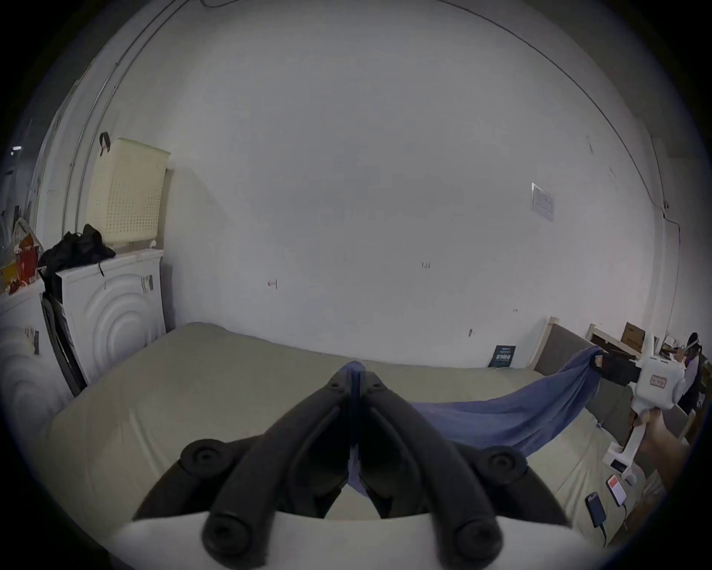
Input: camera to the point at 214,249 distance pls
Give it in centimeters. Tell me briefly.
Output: The point at 214,249 is at a depth of 82.5cm.
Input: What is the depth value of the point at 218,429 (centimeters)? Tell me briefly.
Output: Measured from the camera, the point at 218,429 is 37.9cm away.
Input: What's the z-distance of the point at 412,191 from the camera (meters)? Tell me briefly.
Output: The point at 412,191 appears at a camera distance of 0.799m.
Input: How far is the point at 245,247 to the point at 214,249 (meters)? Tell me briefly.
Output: The point at 245,247 and the point at 214,249 sit about 0.172m from each other.
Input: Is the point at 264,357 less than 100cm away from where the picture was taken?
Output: yes
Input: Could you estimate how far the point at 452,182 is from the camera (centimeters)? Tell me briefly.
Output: The point at 452,182 has a depth from the camera of 79.1cm.
